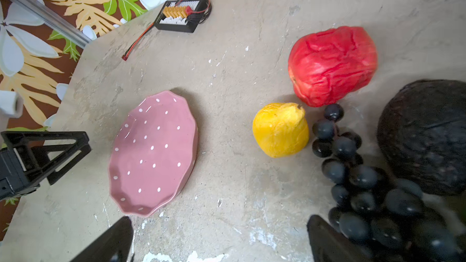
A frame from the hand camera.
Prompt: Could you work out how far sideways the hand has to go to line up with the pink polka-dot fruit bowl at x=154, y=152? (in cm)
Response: About 11.2cm left, I think.

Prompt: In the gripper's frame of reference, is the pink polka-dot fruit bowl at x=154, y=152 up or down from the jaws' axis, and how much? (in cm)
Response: It's 8.4cm down.

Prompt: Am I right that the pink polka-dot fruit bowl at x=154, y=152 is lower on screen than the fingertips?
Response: No.

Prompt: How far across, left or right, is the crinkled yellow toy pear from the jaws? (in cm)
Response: Just about 6.0cm right.

